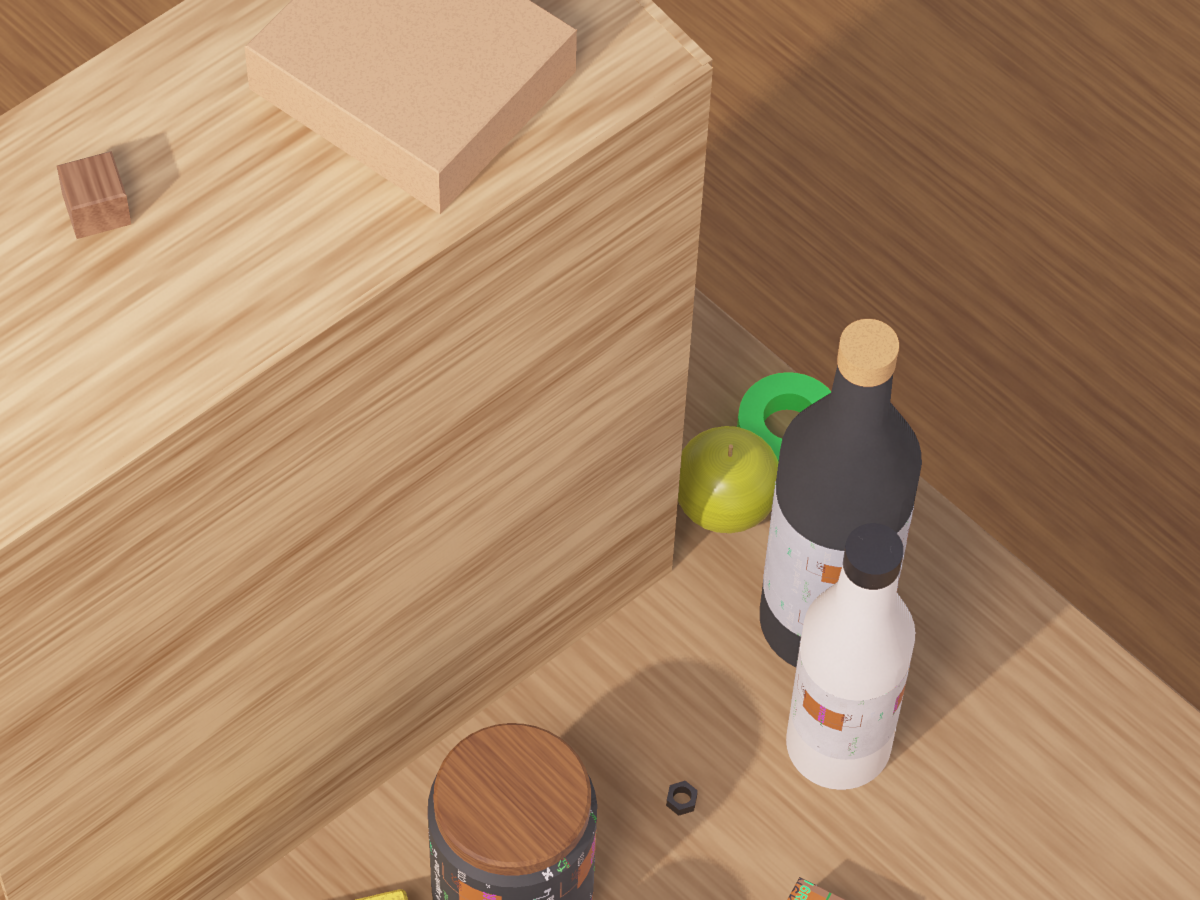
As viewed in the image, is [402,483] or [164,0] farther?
[164,0]

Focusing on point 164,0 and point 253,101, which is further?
point 164,0

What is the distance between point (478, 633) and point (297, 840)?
0.522 ft

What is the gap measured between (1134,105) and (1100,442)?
36.2 cm

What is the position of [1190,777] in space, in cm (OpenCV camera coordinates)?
(33.4, 18.5, 202.2)

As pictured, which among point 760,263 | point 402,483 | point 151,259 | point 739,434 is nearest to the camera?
point 151,259

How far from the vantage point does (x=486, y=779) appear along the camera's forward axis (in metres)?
1.87

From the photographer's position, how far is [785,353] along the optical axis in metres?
3.13

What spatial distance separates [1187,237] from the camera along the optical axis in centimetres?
320.1

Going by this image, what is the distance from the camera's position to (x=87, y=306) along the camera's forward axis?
157.8 cm

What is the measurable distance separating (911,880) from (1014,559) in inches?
8.45

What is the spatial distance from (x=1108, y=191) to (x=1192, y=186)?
77 millimetres

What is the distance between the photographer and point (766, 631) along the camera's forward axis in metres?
2.05

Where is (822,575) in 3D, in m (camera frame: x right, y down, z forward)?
(0.121, 0.068, 1.947)

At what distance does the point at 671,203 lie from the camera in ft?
5.65

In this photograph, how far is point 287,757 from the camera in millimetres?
1889

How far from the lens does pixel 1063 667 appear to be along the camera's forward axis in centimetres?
205.5

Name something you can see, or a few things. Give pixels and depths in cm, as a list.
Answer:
- bottle (852,666): 188.7 cm
- nut (681,789): 200.7 cm
